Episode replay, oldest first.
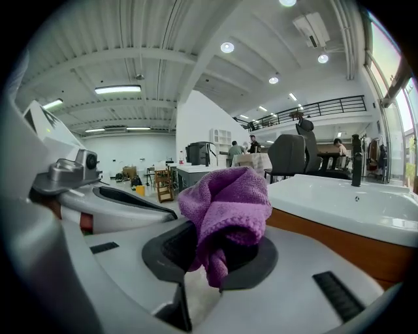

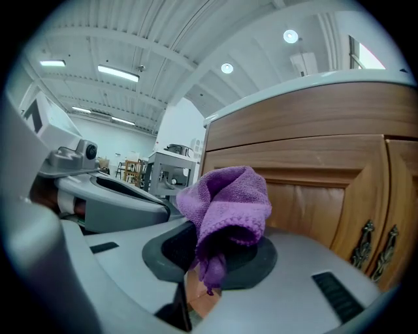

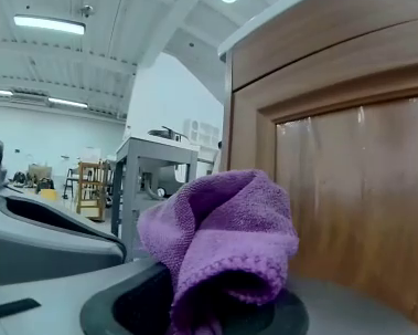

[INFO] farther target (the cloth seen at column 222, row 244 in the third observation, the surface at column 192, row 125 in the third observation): The surface at column 192, row 125 in the third observation
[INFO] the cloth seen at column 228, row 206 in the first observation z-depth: 8 centimeters
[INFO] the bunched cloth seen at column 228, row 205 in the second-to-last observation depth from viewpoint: 8 centimeters
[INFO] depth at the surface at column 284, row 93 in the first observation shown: 394 centimeters
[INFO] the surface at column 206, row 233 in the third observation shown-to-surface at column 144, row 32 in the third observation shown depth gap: 221 centimeters
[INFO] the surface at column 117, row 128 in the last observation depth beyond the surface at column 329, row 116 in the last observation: 502 centimeters
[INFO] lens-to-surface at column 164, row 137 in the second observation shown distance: 293 centimeters
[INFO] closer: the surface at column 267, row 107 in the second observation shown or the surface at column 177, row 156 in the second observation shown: The surface at column 267, row 107 in the second observation shown
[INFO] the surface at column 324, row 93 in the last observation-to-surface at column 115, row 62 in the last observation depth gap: 281 centimeters
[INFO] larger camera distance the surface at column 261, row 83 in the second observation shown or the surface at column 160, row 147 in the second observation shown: The surface at column 261, row 83 in the second observation shown
